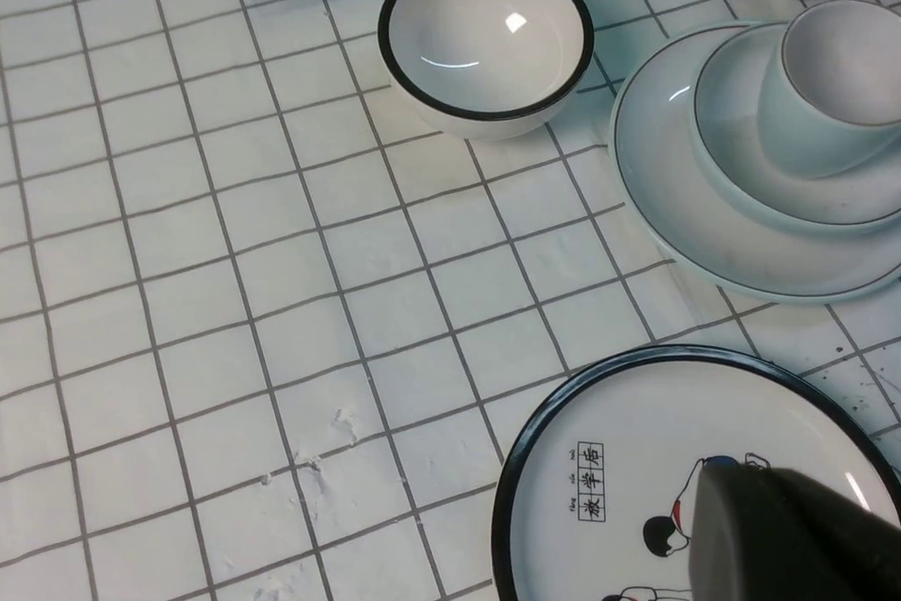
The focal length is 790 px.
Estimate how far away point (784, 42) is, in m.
0.380
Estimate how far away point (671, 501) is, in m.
0.370
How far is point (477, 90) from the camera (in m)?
0.445
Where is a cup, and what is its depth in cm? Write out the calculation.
Pixel: (851, 77)
Opposite edges: (784, 35), (890, 141)
Size in the image = √((890 − 784)² + (141 − 35)²) = 150 px
Real size ≈ 7.1 cm
Distance from the camera = focal length × real size ÷ size in the image = 790 × 7.1 ÷ 150 = 37.4 cm
